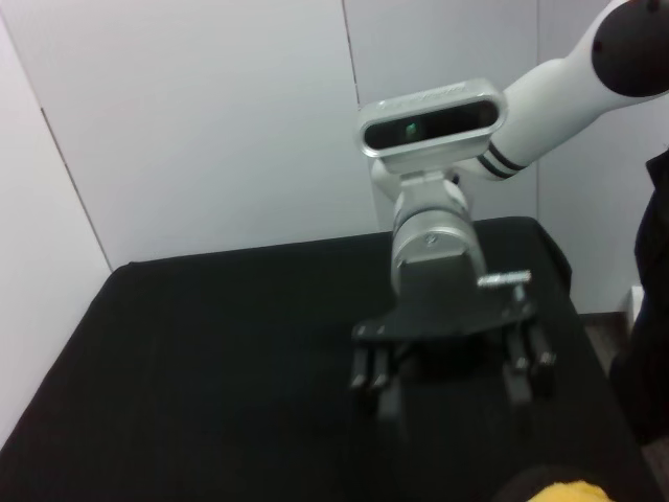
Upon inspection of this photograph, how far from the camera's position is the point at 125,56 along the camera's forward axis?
755mm

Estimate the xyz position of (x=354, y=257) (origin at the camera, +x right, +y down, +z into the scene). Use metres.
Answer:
(0.035, 0.005, 0.811)

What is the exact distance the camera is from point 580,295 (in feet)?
3.66

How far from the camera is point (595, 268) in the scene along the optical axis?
107.7cm

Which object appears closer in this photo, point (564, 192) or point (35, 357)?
point (35, 357)

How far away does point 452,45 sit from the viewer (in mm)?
793

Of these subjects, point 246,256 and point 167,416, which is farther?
point 246,256

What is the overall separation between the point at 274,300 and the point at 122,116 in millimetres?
295

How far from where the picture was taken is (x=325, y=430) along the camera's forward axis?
1.876ft

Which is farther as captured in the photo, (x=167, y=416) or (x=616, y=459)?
(x=167, y=416)

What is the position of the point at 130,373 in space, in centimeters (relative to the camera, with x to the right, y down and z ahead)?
(-21.4, 13.0, 69.5)

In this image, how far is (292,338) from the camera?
69.4 cm

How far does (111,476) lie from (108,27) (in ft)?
1.61

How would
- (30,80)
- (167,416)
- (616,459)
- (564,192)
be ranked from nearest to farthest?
1. (616,459)
2. (167,416)
3. (30,80)
4. (564,192)

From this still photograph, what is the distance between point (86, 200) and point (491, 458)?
0.61 meters

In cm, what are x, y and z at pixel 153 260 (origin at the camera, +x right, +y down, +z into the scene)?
(-24.6, 1.0, 90.3)

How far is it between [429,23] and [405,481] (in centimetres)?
53.5

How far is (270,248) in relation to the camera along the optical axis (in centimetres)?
87.3

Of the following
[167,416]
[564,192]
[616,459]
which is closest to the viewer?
[616,459]

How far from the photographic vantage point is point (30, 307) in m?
0.72

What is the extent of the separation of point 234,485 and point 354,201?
42.5 cm

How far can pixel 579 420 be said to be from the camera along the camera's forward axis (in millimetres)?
529

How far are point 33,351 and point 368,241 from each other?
0.42m
